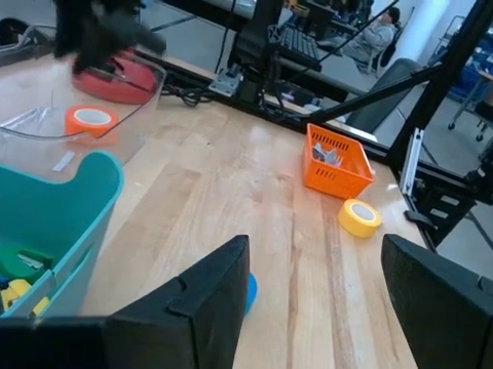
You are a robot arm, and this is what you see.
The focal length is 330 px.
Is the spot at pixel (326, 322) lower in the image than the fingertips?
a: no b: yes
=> b
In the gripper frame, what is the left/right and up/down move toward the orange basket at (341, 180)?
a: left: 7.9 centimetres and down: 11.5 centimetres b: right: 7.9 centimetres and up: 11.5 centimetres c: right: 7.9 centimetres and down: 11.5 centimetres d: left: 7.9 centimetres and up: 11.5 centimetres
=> c
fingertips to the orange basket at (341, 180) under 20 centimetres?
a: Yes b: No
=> b
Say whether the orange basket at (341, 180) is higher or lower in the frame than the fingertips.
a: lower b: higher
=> b
